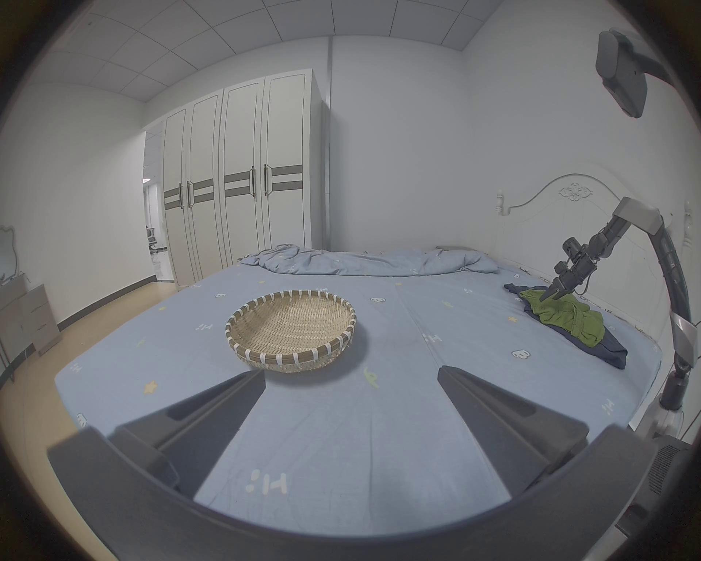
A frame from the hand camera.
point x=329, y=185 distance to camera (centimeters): 173
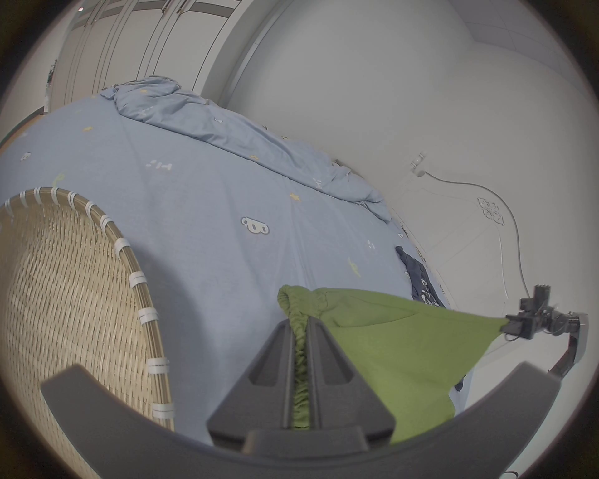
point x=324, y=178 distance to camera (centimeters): 59
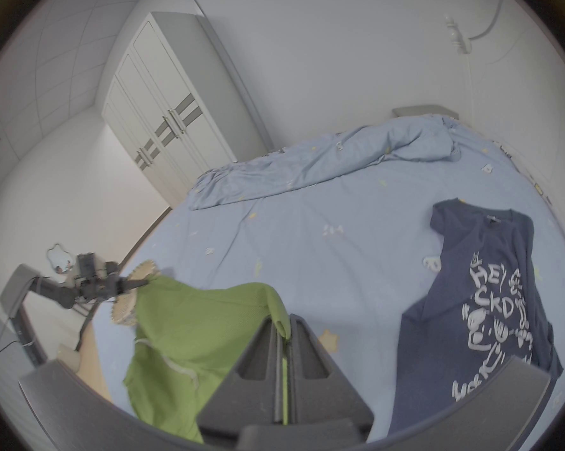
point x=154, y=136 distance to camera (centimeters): 126
